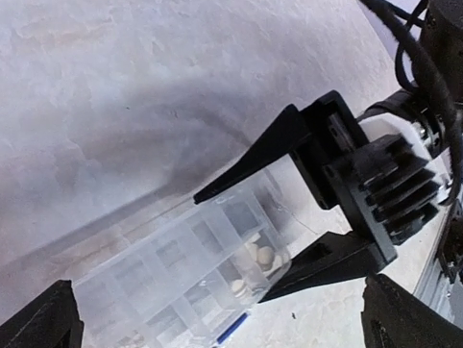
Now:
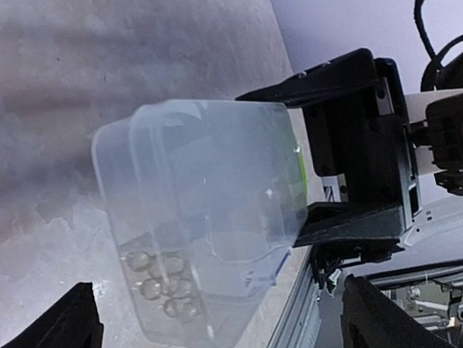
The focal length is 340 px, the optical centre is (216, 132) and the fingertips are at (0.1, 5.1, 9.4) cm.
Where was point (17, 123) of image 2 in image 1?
[98, 166]
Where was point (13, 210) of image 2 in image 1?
[101, 235]
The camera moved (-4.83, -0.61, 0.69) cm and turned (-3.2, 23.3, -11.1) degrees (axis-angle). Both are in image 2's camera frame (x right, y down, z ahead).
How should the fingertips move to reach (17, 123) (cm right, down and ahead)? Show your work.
Same point in image 1: (98, 166)
Lens distortion: too large to triangulate
Depth by eye ≈ 14.4 cm
Right of the camera ≈ -9.5 cm
Down from the camera ≈ -0.4 cm
From the fingertips = (right, down, depth) - fingertips = (-9.5, -0.4, 14.4) - (0.1, 5.1, 9.4) = (-9.6, -5.5, 5.0) cm
Is that point where the fingertips would close? no
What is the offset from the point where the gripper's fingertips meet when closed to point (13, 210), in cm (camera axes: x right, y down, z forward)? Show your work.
Same point in image 1: (101, 235)
Lens distortion: too large to triangulate
Depth by eye ≈ 13.2 cm
Right of the camera ≈ -9.1 cm
Down from the camera ≈ 3.5 cm
From the fingertips = (right, down, depth) - fingertips = (-9.1, 3.5, 13.2) - (0.1, 5.1, 9.4) = (-9.2, -1.6, 3.8) cm
Is that point where the fingertips would close? no
